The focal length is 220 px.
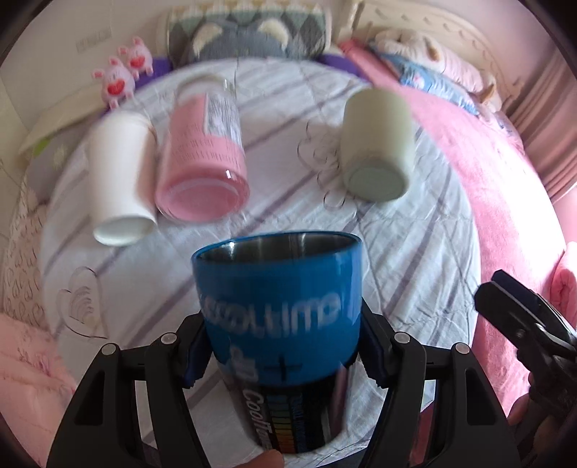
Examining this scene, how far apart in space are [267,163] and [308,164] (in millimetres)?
41

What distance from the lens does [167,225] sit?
16.8 centimetres

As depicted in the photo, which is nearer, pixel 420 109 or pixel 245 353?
pixel 245 353

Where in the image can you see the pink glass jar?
(202, 173)

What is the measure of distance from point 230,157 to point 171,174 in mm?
40

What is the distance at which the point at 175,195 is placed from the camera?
0.447ft

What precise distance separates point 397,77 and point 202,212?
98.9 cm

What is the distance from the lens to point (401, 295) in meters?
0.165

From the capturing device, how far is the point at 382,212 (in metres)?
0.196

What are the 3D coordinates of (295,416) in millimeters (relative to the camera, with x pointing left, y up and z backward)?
(-5, -75, -70)

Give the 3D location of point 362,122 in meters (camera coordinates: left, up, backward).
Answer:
(-0.070, 0.102, -0.170)

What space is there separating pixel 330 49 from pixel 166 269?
1.059 m

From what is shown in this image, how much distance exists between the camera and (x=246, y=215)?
7.16 inches

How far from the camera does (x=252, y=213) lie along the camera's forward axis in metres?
0.183

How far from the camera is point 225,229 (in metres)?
0.174

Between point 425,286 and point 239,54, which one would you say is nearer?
point 425,286

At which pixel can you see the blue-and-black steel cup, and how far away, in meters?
(280, 324), 0.066 meters

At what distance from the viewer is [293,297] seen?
0.064 metres

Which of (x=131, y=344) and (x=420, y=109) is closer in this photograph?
(x=131, y=344)
